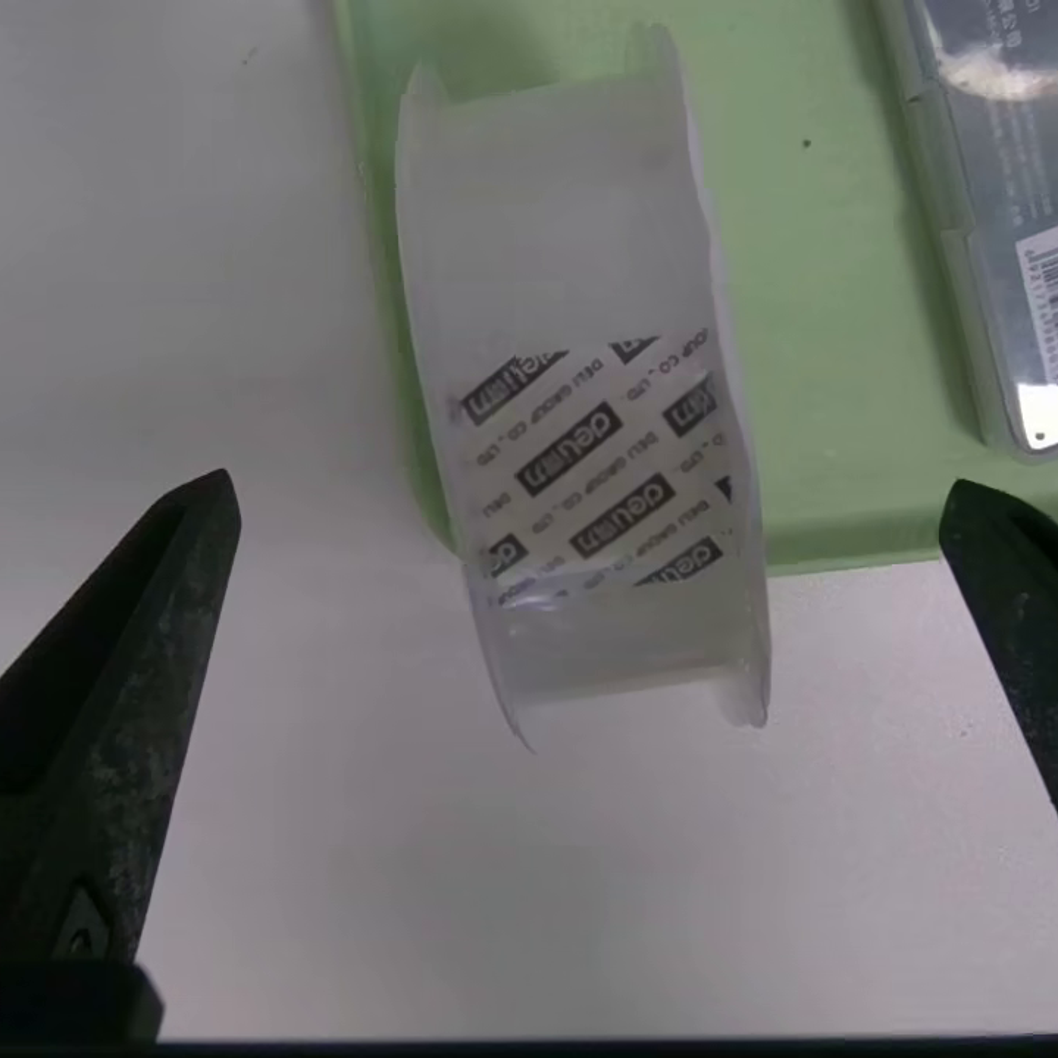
For the grey case located at (1046, 252) to end up at the tape roll, does it shift right or left?
=> Left
Is the tape roll wider than 50 millimetres across? True or false?
=> False
Imagine the robot picked up the tape roll and placed it at the grey case located at (1046, 252). Would it have moved the object closer to the camera or farther from the camera?
=> Farther
With the tape roll as the fixed target, is the grey case located at (1046, 252) moved down or up in the image?
=> Down
